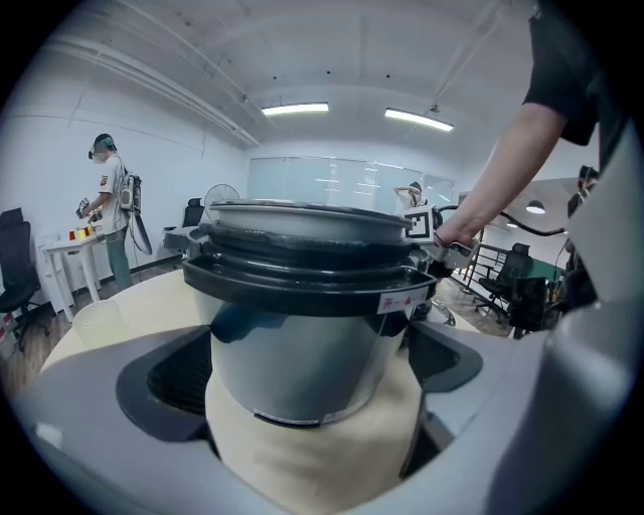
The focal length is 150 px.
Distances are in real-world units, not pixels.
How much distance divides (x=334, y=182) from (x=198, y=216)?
119.52 inches

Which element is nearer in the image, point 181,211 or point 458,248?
point 458,248

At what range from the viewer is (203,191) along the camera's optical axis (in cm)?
265.1

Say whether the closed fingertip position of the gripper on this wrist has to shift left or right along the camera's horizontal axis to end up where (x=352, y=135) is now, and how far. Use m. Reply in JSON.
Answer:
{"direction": "right", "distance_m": 0.831}

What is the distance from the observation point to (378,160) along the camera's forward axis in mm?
3168

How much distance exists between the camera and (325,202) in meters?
3.641

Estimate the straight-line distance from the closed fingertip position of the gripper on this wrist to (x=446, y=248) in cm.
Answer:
27.3

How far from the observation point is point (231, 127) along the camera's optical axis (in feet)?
7.815

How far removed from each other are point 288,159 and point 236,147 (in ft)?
4.730

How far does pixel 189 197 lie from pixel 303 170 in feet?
8.704

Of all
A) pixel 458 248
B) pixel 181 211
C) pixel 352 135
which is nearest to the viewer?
pixel 458 248

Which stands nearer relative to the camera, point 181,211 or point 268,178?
point 181,211

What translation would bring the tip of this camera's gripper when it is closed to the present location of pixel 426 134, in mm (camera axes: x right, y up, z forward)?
(2705, 3108, 2599)

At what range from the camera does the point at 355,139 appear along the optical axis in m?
3.100

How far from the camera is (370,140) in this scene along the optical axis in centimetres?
304.9

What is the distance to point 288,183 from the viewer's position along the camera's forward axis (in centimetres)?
364.6

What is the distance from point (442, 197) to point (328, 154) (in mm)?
3111

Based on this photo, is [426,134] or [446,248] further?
[426,134]

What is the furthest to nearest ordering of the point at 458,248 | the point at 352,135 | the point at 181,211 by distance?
1. the point at 352,135
2. the point at 181,211
3. the point at 458,248

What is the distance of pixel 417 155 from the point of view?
295.1 cm

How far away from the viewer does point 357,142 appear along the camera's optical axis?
3117mm

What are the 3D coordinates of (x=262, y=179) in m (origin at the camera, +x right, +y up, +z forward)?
(-1.519, 2.058, 3.715)

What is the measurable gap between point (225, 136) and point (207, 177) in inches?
47.21

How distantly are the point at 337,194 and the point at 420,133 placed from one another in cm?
272.1

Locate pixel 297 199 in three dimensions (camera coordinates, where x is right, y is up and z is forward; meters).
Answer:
(-0.535, 1.427, 3.718)

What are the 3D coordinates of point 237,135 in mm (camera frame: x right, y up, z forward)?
(-1889, 2834, 2757)
